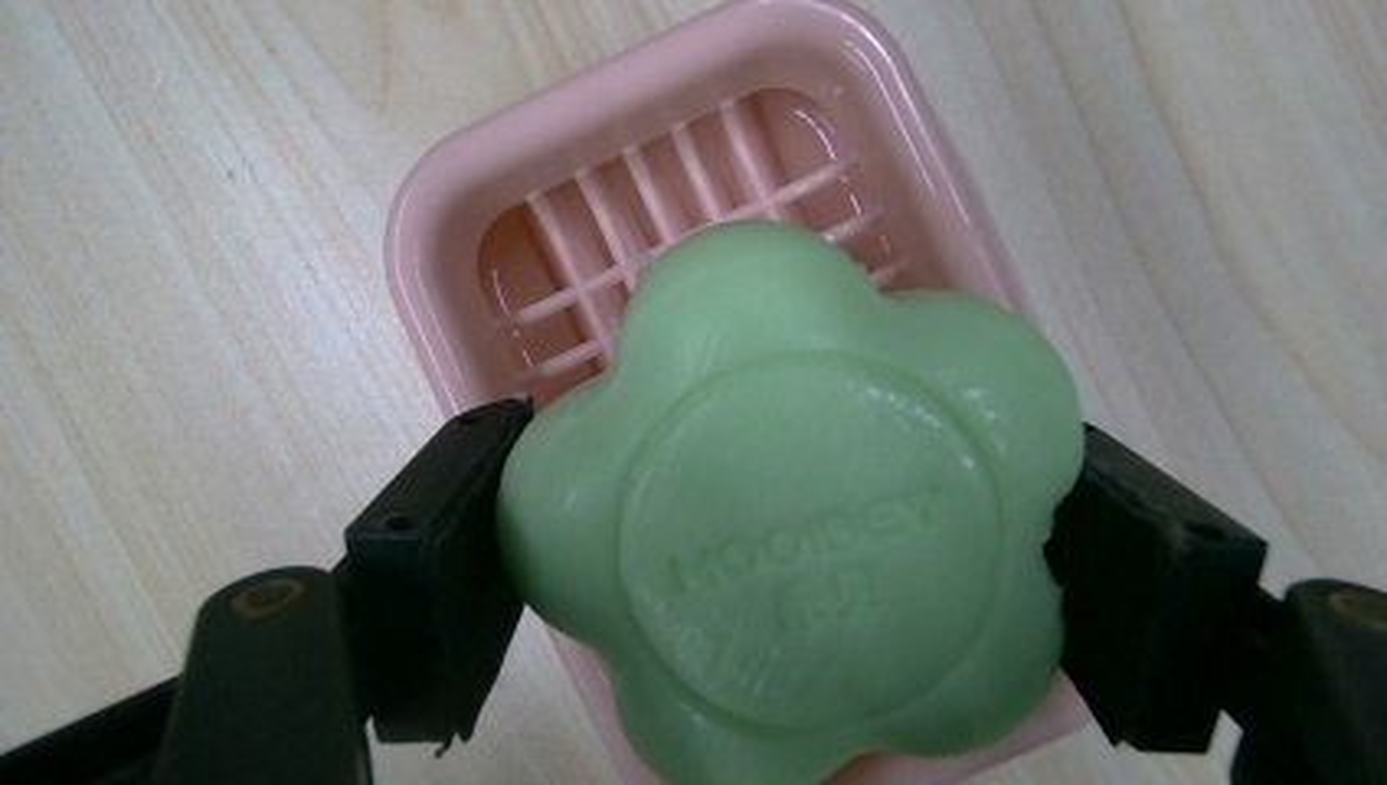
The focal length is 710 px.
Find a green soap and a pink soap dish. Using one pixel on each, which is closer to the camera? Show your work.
Green soap: pixel (783, 495), depth ≈ 6.8 cm
Pink soap dish: pixel (754, 119), depth ≈ 11.5 cm
Compare the depths: 6.8 < 11.5
Closer to the camera: green soap
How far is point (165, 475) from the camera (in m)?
0.140
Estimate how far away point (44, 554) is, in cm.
14.2
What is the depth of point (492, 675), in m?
0.081
